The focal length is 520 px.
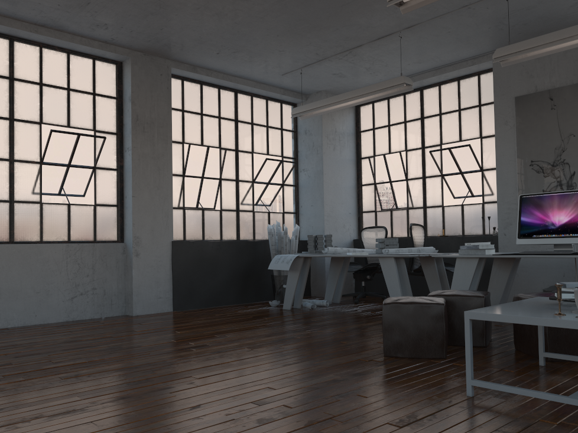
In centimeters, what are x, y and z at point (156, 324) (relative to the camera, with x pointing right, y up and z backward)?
(-140, -115, -555)

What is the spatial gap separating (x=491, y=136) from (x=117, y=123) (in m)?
4.91

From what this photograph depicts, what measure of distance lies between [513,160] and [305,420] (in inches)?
208

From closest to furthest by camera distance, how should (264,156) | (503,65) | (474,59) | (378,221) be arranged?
(503,65) → (474,59) → (378,221) → (264,156)

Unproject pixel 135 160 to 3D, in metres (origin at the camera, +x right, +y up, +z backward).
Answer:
(-1.88, 0.68, -6.46)

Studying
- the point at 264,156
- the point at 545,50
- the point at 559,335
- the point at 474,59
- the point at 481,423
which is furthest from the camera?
the point at 264,156

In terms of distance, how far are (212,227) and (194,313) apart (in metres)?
1.46

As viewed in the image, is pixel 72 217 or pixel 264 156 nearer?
pixel 72 217

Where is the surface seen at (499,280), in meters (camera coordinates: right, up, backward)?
(2.18, -0.67, -5.42)

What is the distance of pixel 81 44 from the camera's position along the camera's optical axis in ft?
20.0

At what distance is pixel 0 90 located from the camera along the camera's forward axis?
5.71 m

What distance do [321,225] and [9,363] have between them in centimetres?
524

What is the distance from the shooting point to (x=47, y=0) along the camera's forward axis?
519cm

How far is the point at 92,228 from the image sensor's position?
6.30 m

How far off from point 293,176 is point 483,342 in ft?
16.8

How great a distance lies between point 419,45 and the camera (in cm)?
653

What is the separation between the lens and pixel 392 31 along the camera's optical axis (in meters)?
6.09

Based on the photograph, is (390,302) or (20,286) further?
(20,286)

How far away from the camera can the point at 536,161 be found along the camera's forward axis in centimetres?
636

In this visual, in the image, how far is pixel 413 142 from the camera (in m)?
8.04

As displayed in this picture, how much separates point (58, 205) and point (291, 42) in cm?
334

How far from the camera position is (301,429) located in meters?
2.29

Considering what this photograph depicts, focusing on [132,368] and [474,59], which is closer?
[132,368]
